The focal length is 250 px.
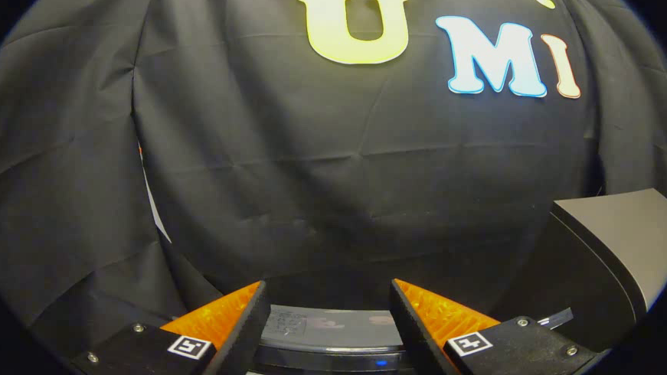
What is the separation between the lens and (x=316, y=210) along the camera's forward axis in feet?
1.849

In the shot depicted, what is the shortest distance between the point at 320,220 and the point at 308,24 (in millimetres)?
517

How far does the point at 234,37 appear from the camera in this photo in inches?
16.47

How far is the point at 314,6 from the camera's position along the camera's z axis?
1.402 ft

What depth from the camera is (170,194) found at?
477mm

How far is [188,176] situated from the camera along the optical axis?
47.9 cm

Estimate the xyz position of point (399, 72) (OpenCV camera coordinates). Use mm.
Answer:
(149, -297, 496)

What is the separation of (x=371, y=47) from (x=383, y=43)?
31 mm

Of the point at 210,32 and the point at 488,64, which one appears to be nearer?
the point at 210,32

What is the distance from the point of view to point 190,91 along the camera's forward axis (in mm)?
428

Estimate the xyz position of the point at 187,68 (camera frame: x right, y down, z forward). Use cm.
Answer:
(-31.2, -28.9, 40.9)

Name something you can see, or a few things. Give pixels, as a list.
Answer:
- raised grey lid [338,328]

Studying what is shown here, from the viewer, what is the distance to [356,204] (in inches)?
22.33

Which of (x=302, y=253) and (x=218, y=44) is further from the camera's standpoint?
(x=302, y=253)

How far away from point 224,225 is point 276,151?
0.227 metres

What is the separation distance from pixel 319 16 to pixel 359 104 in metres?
0.263

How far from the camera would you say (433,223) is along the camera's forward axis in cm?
59.5
